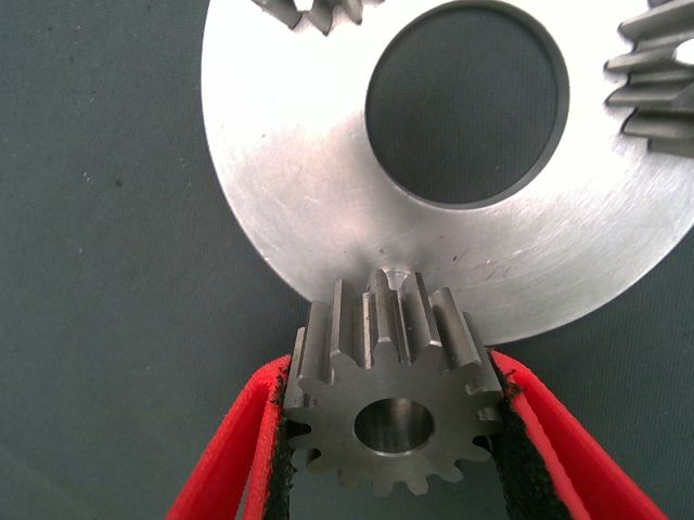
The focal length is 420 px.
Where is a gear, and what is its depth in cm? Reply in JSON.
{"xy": [394, 389], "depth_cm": 7.6}
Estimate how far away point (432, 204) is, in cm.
11.6
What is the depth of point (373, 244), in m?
0.120
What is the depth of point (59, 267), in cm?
13.8
